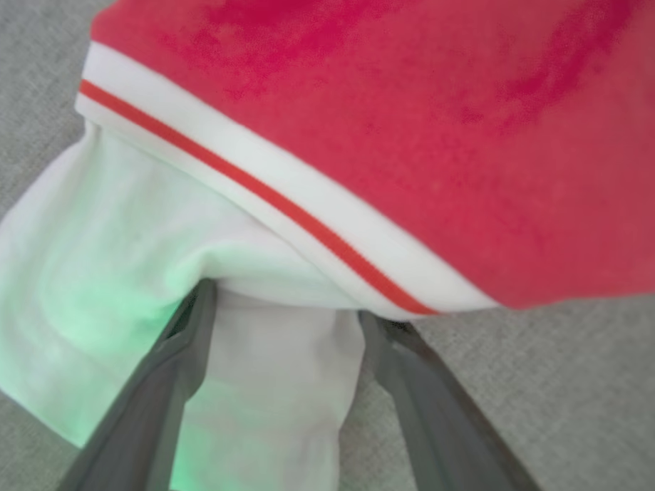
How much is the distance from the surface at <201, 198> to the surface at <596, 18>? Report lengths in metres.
0.112 m
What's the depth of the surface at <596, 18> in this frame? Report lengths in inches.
Approximately 3.6 in.
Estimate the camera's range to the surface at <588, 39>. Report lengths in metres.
Maybe 0.092 m.
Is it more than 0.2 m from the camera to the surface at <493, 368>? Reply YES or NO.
NO
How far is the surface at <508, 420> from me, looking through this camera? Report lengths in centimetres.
It's roughly 10.3 cm from the lens.
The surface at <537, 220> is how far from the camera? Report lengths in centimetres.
It's about 8.7 cm away.
